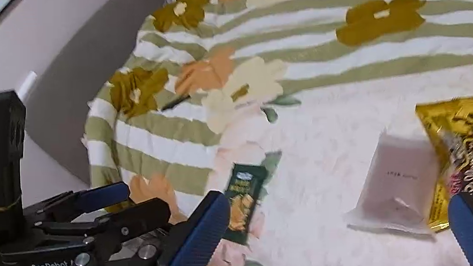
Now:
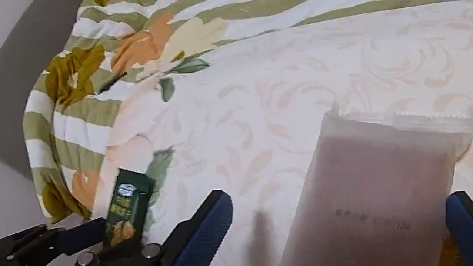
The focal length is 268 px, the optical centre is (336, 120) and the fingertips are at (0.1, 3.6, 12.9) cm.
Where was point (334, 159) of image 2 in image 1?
[384, 156]
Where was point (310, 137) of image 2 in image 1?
[370, 146]
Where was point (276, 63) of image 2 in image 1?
[347, 105]
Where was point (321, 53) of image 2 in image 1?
[374, 101]
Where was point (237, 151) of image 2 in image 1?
[328, 153]
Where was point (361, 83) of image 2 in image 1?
[397, 118]
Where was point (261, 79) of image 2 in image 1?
[339, 113]
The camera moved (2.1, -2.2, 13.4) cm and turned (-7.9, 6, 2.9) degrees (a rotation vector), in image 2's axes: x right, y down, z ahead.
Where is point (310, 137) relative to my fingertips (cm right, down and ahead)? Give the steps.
In image 1: (370, 146)
Lens distortion: small
Corrected for the turn = (370, 146) rotated by (7.9, -6, -2.9) degrees = (342, 108)
Shift in x = 342 − 310 = 32 px
Pixels from centre = 342 − 336 = 6 px
Depth = (focal length × move right − pixels from centre × move ahead) ÷ shift = (268 × 2.1 − 6 × 13.4) ÷ 32 = (562.8 − 80.4) ÷ 32 = 482.4 ÷ 32 = 15.1 cm
Right of the camera = (x − centre x) × depth ÷ focal length = (310 − 336) × 15.1 ÷ 268 = -1.5 cm
Down from the camera = (y − centre y) × depth ÷ focal length = (137 − 120) × 15.1 ÷ 268 = 1.0 cm
From the fingertips = (right, down, depth) − fingertips = (-1.5, 1.0, 15.1) − (0.1, 3.6, 12.9) = (-1.6, -2.6, 2.2) cm
Between the fingers? no
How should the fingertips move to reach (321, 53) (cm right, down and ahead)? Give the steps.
In image 1: (374, 101)
Lens distortion: too large to triangulate
Depth by eye ≈ 17.7 cm
Right of the camera = (x − centre x) × depth ÷ focal length = (321 − 336) × 17.7 ÷ 268 = -1.0 cm
Down from the camera = (y − centre y) × depth ÷ focal length = (53 − 120) × 17.7 ÷ 268 = -4.4 cm
From the fingertips = (right, down, depth) − fingertips = (-1.0, -4.4, 17.7) − (0.1, 3.6, 12.9) = (-1.1, -8.0, 4.8) cm
Between the fingers? no
